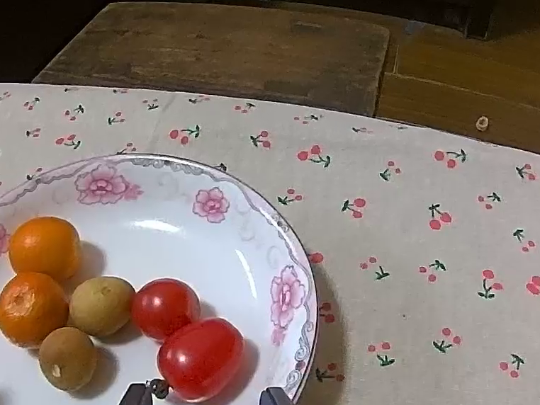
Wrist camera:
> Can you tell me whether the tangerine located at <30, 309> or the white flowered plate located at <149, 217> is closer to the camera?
Looks like the tangerine.
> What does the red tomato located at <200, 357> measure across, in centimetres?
That'd be about 3.4 centimetres.
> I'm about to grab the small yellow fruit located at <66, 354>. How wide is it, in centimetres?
Best guess: 2.5 centimetres.
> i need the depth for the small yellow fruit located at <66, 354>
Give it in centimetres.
Its depth is about 21.2 centimetres.
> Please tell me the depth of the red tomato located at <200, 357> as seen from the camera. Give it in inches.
The camera is 7.9 inches from the red tomato located at <200, 357>.
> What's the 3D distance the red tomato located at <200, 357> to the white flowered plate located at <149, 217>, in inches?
I'd say 3.9 inches.
